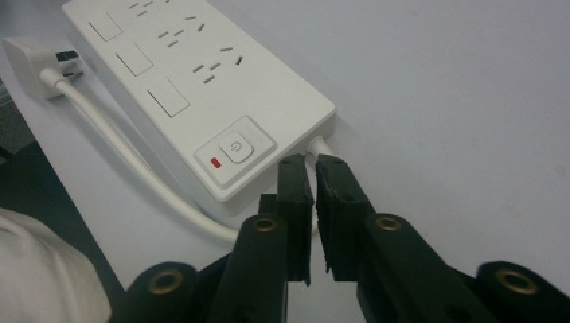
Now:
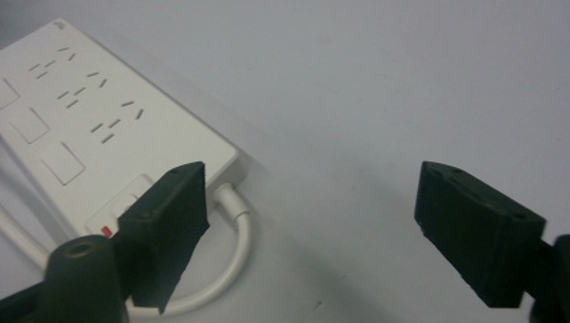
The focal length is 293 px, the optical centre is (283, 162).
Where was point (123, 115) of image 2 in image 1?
[222, 59]
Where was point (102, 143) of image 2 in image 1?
[205, 83]
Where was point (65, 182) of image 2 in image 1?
[171, 114]
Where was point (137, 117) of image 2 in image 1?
[237, 63]
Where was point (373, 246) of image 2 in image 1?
[454, 211]
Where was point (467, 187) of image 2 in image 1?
on the gripper
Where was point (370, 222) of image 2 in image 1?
[452, 189]
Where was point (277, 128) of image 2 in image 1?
[363, 92]
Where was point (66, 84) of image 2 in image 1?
[165, 24]
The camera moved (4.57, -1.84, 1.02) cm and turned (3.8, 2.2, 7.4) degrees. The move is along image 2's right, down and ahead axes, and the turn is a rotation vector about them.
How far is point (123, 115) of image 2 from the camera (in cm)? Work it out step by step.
Same point in image 1: (222, 59)
Lens distortion: small
With the camera's turn undone = (222, 59) rotated by (-3.8, -2.2, -7.4) degrees = (200, 89)
Parallax in x = 200 - 123 = 77 px
Pixels from centre = 200 - 283 = -83 px
Depth = (focal length × move right - pixels from centre × move ahead) / parallax = (293 × 4.57 - (-83) × 1.02) / 77 = (1339.01 - (-84.66)) / 77 = 1423.67 / 77 = 18.5 cm
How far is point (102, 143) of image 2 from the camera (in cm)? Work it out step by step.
Same point in image 1: (205, 83)
Lens distortion: small
With the camera's turn undone = (205, 83) rotated by (-3.8, -2.2, -7.4) degrees = (186, 114)
Parallax in x = 186 - 102 = 84 px
Pixels from centre = 186 - 283 = -97 px
Depth = (focal length × move right - pixels from centre × move ahead) / parallax = (293 × 4.57 - (-97) × 1.02) / 84 = (1339.01 - (-98.94)) / 84 = 1437.95 / 84 = 17.1 cm
